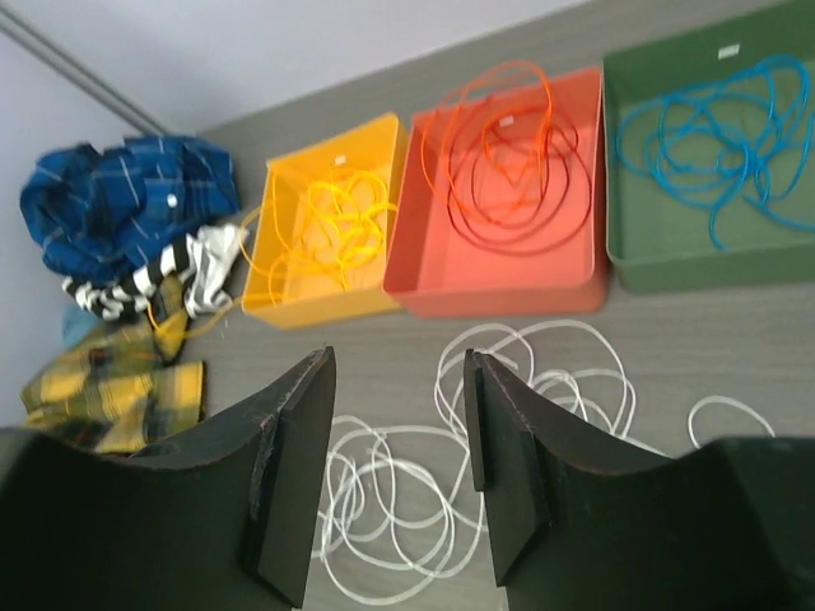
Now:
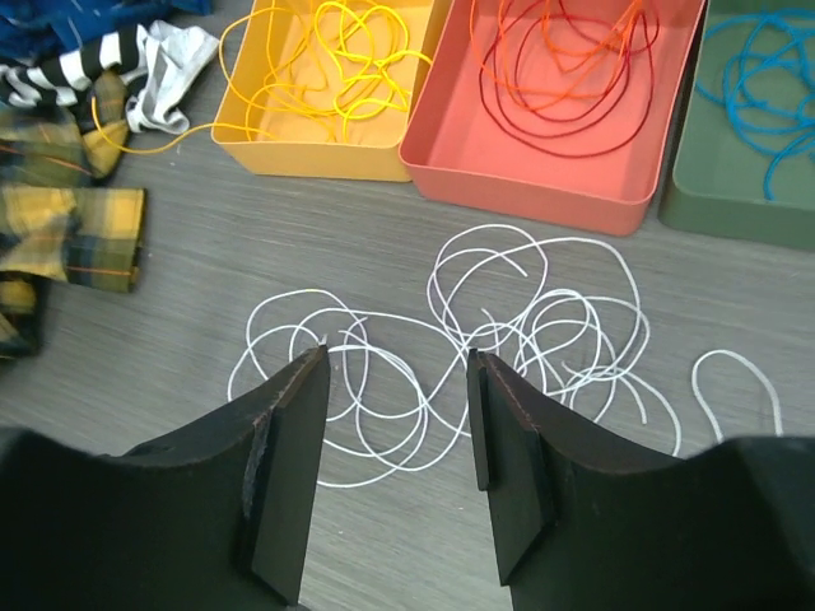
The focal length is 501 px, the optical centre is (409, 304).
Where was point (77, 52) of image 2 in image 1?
[144, 268]
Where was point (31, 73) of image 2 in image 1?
[114, 292]
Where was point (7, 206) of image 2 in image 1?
[102, 399]
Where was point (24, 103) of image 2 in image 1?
[112, 315]
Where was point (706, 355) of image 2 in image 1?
[697, 406]
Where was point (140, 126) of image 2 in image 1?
[195, 312]
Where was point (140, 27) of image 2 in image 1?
[188, 236]
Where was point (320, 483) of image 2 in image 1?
[365, 600]
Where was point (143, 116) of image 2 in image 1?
[195, 304]
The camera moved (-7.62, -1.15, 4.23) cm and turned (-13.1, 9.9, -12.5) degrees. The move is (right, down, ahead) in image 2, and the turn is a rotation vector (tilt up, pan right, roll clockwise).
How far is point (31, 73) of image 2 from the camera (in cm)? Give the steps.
In image 1: (114, 292)
Lens distortion: small
Corrected for the turn = (114, 292) rotated by (13.1, -9.9, 12.5) degrees = (-11, 78)
Disparity in x = -11 - 31 = -42 px
Pixels from centre = -11 - 409 = -420 px
Depth = (focal length × move right - pixels from centre × move ahead) / disparity = (501 × (-7.62) - (-420) × 4.23) / (-42) = (-3817.62 - (-1776.6)) / (-42) = -2041.02 / (-42) = 48.6 cm
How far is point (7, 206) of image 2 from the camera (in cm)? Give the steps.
In image 1: (102, 399)
Lens distortion: small
Corrected for the turn = (102, 399) rotated by (13.1, -9.9, 12.5) degrees = (-34, 201)
Disparity in x = -34 - 7 = -41 px
Pixels from centre = -34 - 409 = -443 px
Depth = (focal length × move right - pixels from centre × move ahead) / disparity = (501 × (-7.62) - (-443) × 4.23) / (-41) = (-3817.62 - (-1873.89)) / (-41) = -1943.73 / (-41) = 47.4 cm
